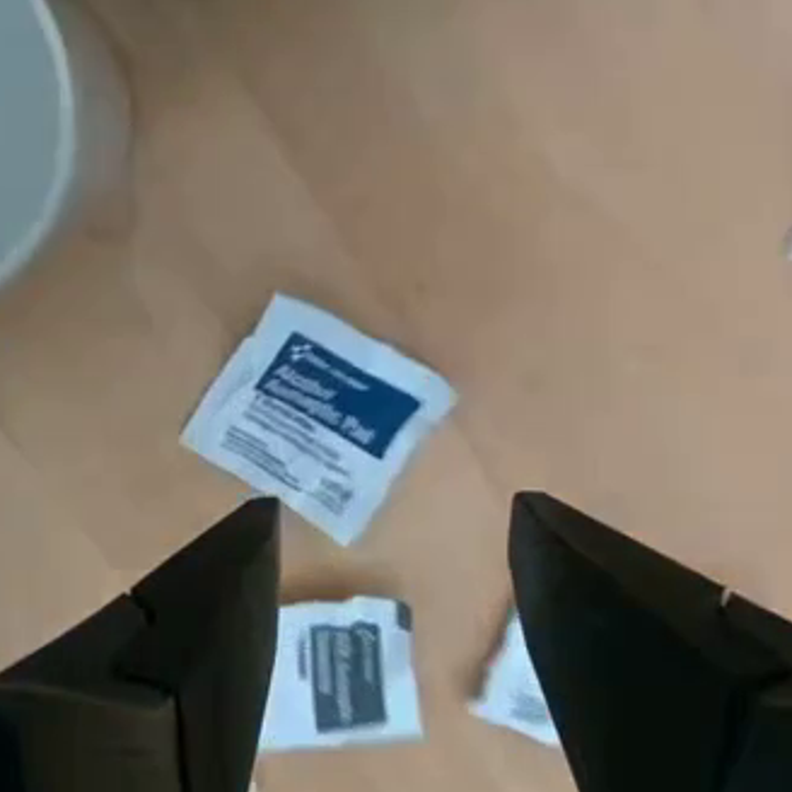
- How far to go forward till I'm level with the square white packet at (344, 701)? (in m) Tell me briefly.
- 0.074 meters or so.
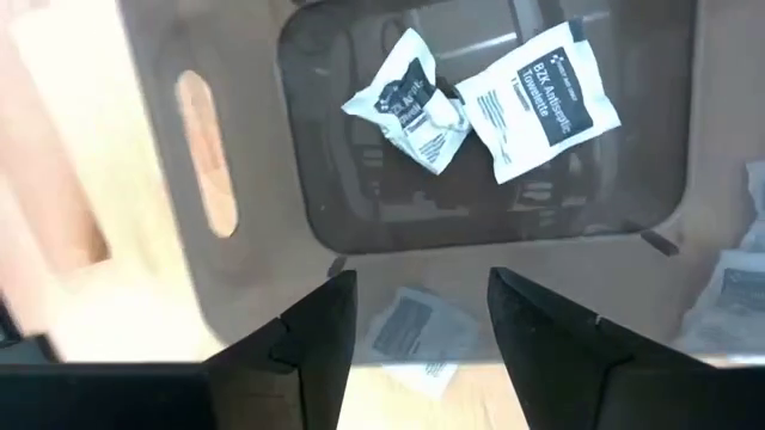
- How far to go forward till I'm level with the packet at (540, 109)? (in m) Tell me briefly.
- 0.070 meters or so.
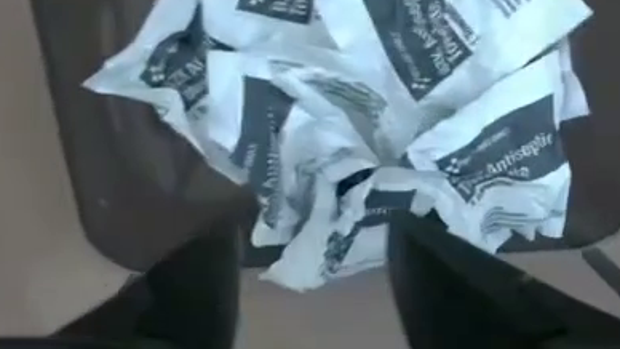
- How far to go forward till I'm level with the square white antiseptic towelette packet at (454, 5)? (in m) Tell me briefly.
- 0.033 meters or so.
